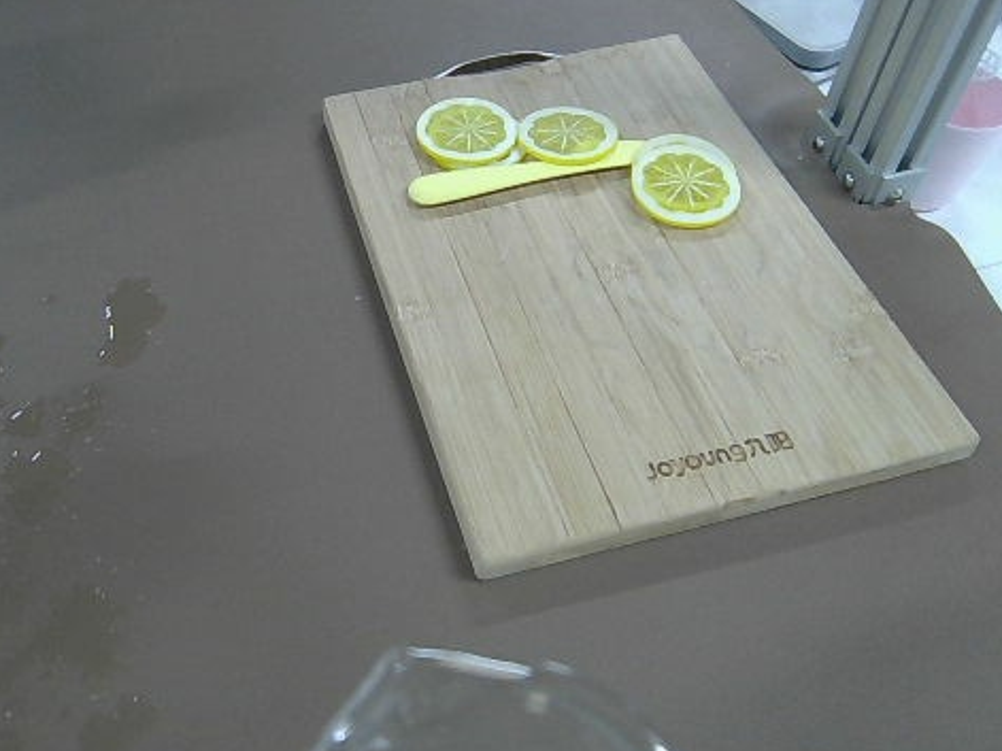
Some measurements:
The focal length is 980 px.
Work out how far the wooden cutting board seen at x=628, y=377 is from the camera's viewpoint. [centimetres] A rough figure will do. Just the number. 47
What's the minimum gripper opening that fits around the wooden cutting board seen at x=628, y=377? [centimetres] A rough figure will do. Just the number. 24
